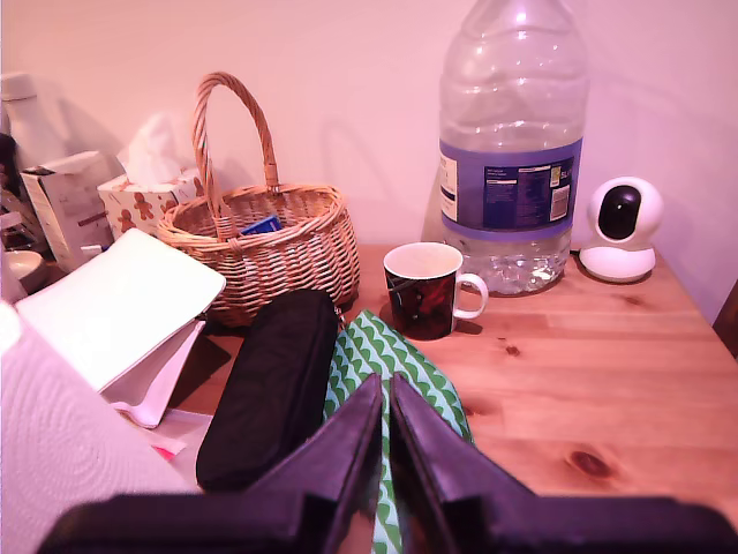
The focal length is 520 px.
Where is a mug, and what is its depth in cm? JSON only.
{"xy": [423, 282], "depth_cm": 50.3}
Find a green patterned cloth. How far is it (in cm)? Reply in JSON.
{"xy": [370, 346], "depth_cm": 45.5}
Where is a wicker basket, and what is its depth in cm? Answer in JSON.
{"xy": [311, 254], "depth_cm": 53.8}
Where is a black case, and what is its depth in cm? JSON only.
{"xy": [270, 409], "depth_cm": 38.2}
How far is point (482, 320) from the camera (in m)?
0.570
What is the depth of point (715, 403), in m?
0.438
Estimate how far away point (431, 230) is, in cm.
75.0
